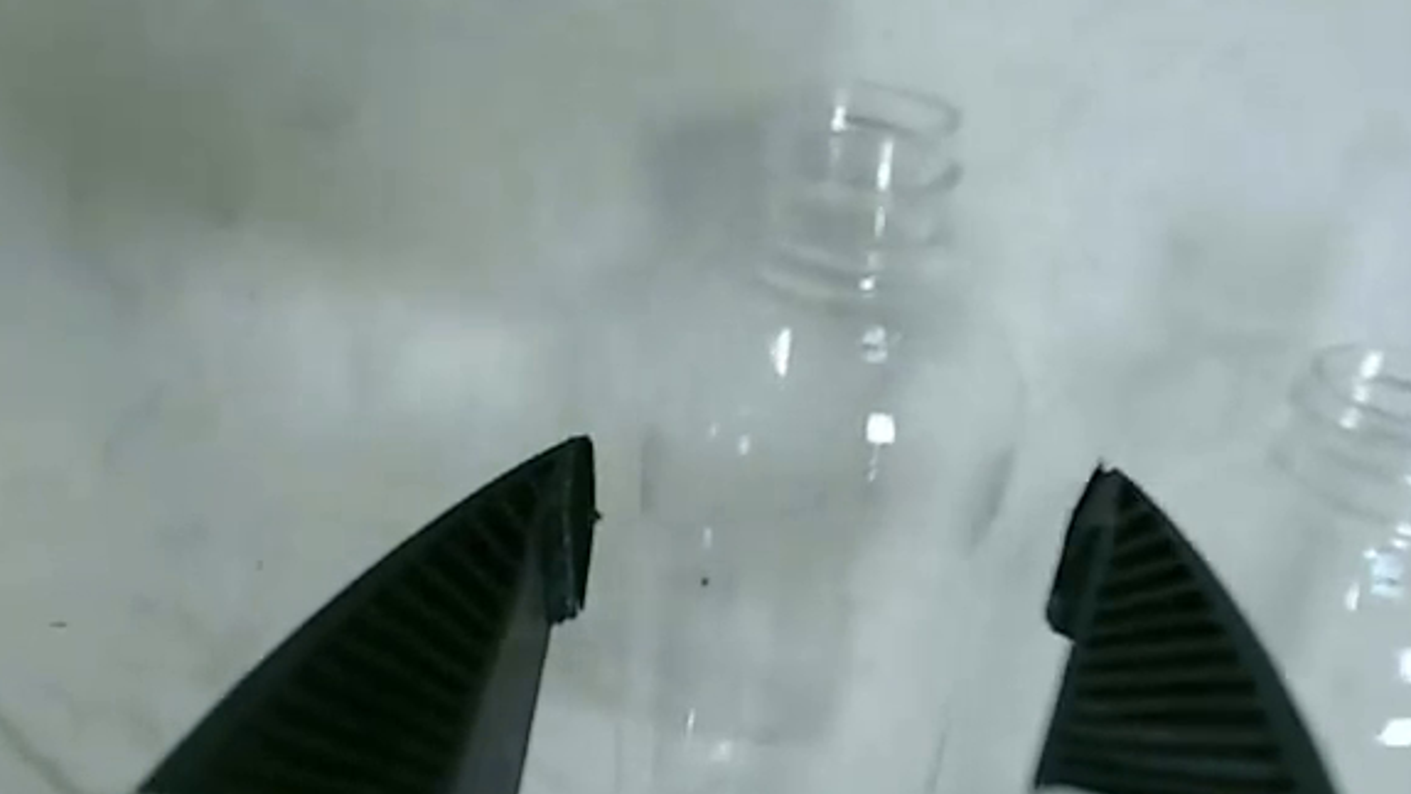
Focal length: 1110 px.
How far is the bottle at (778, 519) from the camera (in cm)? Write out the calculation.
Actual size ≈ 4.6 cm
Opposite edges: (643, 514), (985, 528)
Size in the image = √((985 - 643)² + (528 - 514)²) = 342 px
Depth = focal length · actual size / size in the image = 1110 · 4.6 / 342 = 14.9 cm
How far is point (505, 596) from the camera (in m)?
0.11
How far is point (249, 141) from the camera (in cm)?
13.0
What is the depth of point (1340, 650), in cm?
15.2
